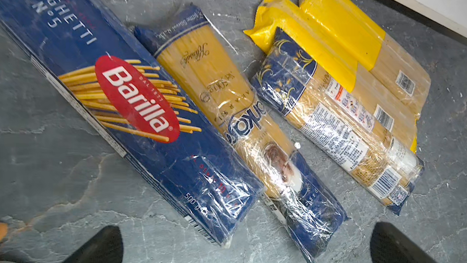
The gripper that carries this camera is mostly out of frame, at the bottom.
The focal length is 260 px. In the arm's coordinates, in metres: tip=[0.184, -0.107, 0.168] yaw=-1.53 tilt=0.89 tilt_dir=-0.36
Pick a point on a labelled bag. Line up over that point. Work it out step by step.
Labelled bag: pixel (186, 46)
Spot straight below the gripper: (167, 213)
Gap right in the image ~ -0.001 m
Gap up in the image ~ 0.141 m
Image right, in the arm's axes = (cos(yaw), sin(yaw)) = (cos(-1.53), sin(-1.53)) = (0.041, -0.999)
Image up, in the arm's axes = (-sin(yaw), cos(yaw)) = (0.999, 0.041)
Move = gap right * image right + gap up * image up = -0.001 * (0.041, -0.999) + 0.141 * (0.999, 0.041) = (0.141, 0.007) m
Target = tip + move = (0.184, -0.107) + (0.141, 0.007) = (0.325, -0.100) m
Distance to move = sqrt(0.141**2 + 0.007**2) = 0.141 m
Already lined up (within 0.02 m)? 0.141 >= 0.02, so no
